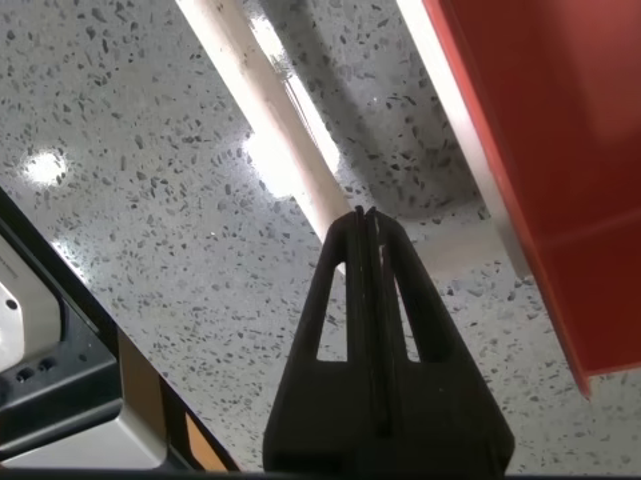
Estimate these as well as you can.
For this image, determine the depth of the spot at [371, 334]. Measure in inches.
3.4 in
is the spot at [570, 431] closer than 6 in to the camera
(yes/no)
no
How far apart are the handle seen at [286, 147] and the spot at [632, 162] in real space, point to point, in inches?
4.0 in
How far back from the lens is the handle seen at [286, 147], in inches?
5.1 in
